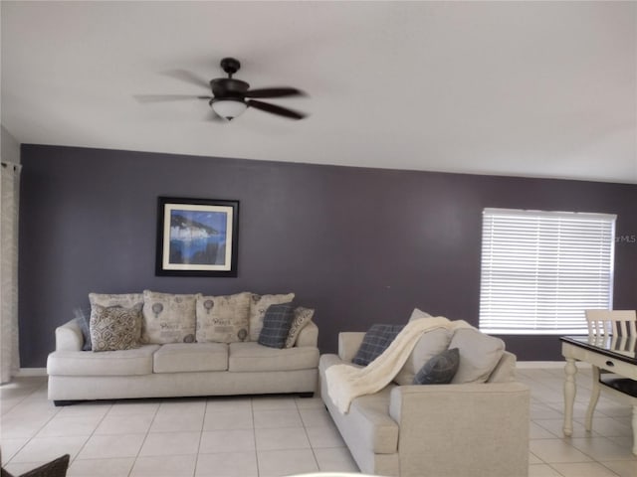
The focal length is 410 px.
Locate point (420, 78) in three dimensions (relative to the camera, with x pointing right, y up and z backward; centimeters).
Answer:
(73, 116, -295)

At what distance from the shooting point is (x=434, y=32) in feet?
7.83

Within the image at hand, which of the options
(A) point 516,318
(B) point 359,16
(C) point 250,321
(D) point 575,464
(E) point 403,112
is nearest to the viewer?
(B) point 359,16

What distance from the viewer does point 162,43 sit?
8.36 ft

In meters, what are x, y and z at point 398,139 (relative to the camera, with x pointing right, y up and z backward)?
(0.82, 1.01, -4.20)

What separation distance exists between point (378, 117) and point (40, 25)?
8.29 feet

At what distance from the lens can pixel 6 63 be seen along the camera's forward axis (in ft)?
9.32

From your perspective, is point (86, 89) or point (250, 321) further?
point (250, 321)

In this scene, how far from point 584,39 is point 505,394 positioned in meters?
2.15

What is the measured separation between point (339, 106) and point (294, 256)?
2060 mm

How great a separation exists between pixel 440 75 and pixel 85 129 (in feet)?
11.1

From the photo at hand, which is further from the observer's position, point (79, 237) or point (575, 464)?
point (79, 237)

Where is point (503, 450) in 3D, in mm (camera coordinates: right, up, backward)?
(1082, -1245, -2400)

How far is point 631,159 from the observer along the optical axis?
4609 millimetres

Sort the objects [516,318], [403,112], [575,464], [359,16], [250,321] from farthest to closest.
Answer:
[516,318], [250,321], [403,112], [575,464], [359,16]

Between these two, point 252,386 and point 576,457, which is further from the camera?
point 252,386

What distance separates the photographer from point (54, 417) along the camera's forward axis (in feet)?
11.2

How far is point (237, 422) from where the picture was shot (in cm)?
339

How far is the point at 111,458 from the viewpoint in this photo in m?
2.77

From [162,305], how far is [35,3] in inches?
112

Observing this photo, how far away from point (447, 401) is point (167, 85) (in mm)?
2907

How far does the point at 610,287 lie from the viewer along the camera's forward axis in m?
5.61

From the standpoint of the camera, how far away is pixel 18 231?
441 centimetres
